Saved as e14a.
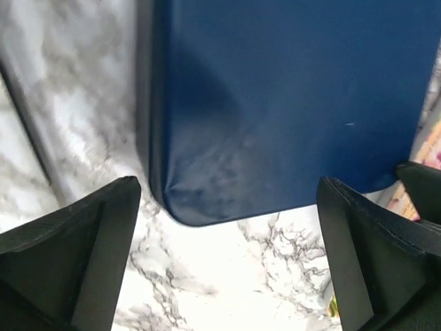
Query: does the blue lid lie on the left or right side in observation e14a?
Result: right
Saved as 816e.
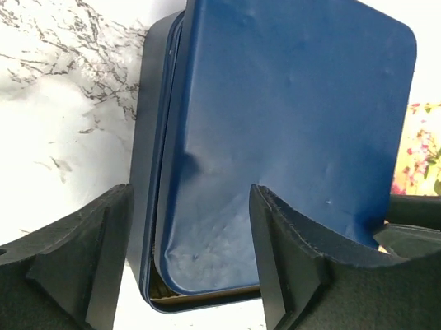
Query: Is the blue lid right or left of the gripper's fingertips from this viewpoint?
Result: right
